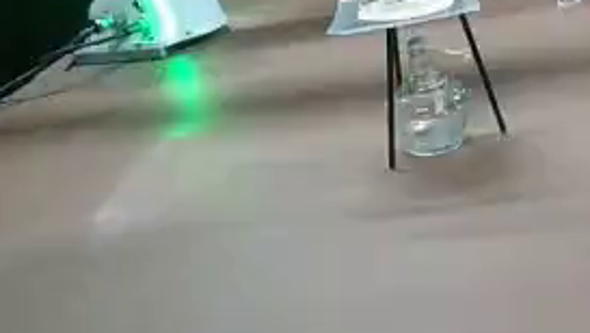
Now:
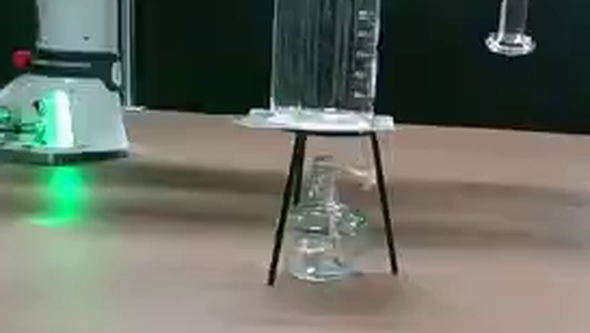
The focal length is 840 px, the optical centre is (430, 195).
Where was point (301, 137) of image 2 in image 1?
[392, 32]
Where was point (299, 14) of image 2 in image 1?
out of view
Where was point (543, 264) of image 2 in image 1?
out of view
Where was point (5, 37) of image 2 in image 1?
out of view
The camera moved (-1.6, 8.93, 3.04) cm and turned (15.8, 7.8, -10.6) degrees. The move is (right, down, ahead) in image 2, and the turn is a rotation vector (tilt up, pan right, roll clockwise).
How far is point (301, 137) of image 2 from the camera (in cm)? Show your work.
Same point in image 1: (392, 32)
Lens distortion: small
Without the rotation = (392, 32) rotated by (-15.8, -7.8, 10.6) degrees = (287, 249)
Shift in y = 249 - 137 = 112 px
Pixels from centre = 249 - 195 = 54 px
Depth = (focal length * move down - pixels from centre * move ahead) / shift = (840 * 8.93 - 54 * 3.04) / 112 = (7501.2 - 164.16) / 112 = 7337.04 / 112 = 65.5 cm
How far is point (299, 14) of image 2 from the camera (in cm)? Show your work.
Same point in image 1: out of view, so can't triangulate
Estimated depth ~ 66.8 cm
